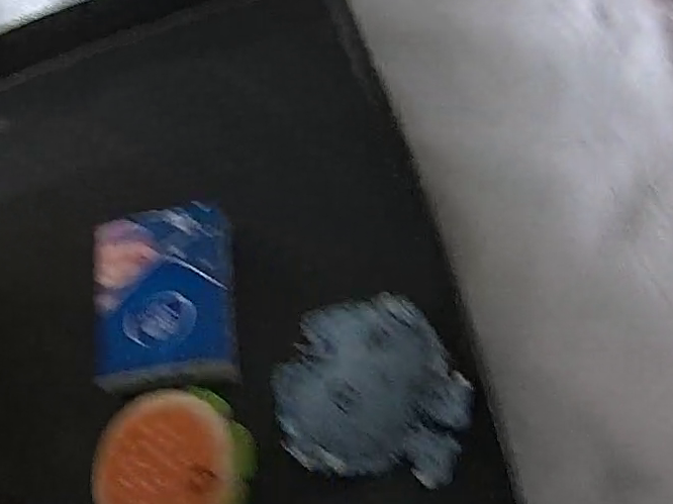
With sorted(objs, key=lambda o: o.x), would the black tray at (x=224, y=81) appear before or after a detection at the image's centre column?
before

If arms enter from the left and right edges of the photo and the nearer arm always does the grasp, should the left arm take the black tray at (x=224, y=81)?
yes

